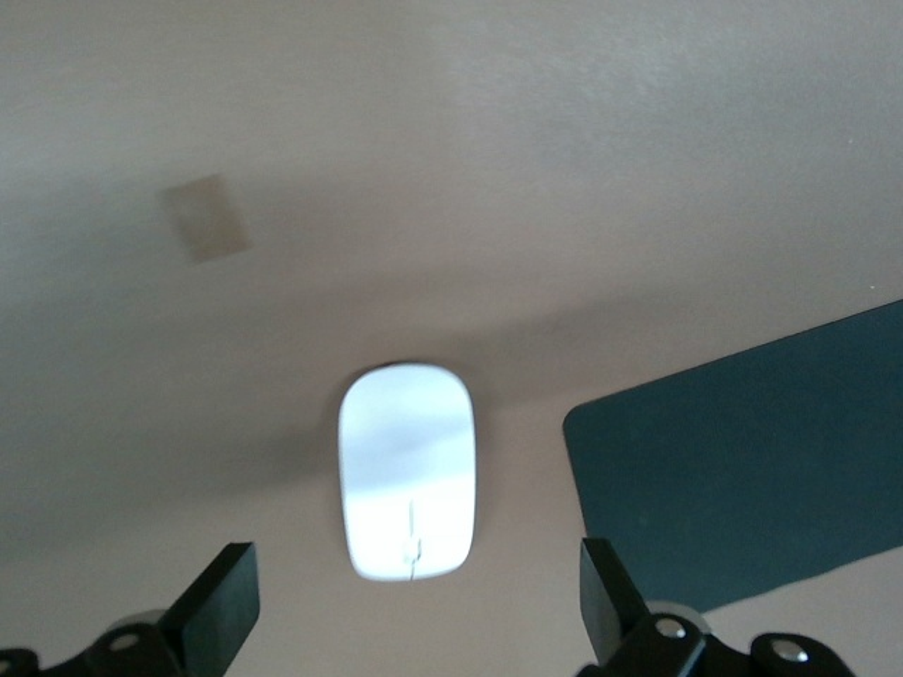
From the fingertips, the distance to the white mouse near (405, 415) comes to 8.4 centimetres.
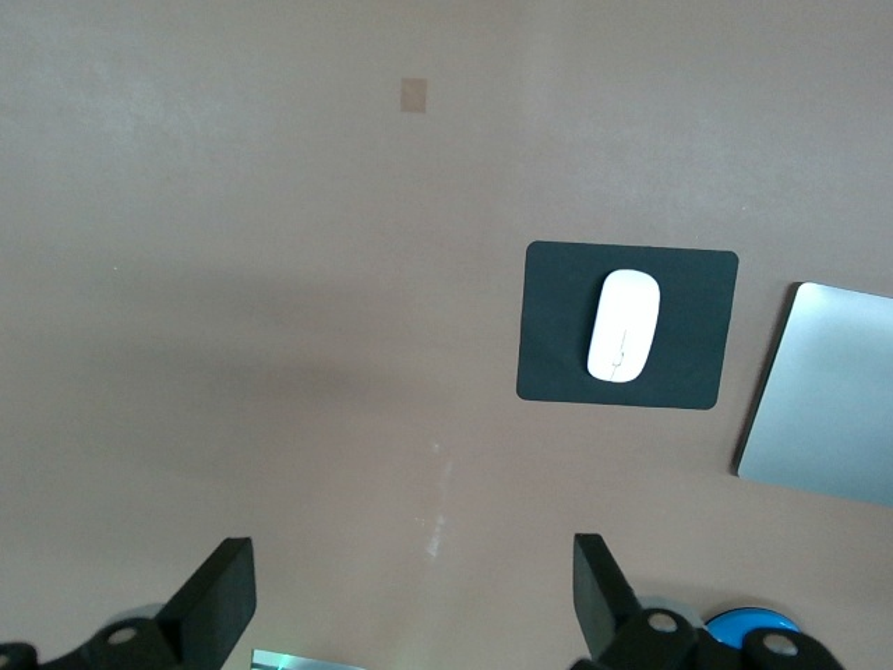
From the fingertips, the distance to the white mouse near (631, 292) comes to 42.2 centimetres.
